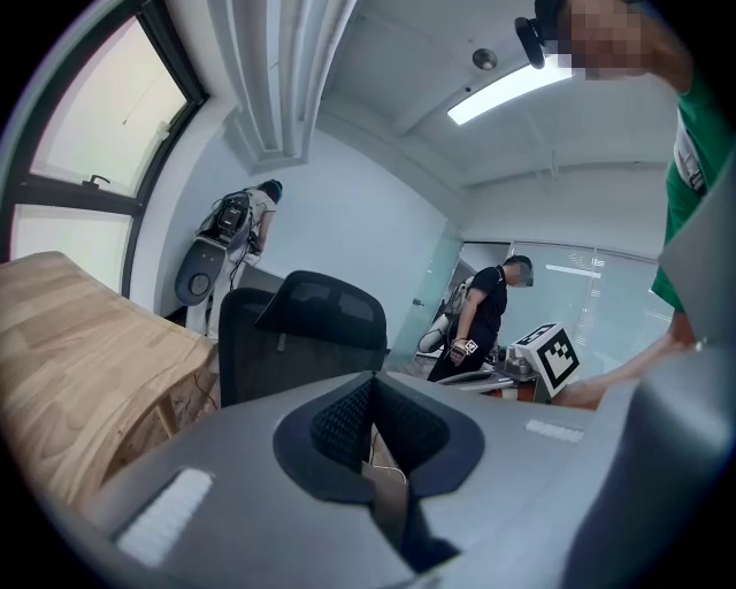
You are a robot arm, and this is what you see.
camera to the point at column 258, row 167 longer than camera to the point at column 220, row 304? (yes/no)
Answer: Yes
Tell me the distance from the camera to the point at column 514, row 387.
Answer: 0.16 m
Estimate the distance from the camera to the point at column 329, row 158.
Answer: 1.79 m
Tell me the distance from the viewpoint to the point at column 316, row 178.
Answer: 1.80 m
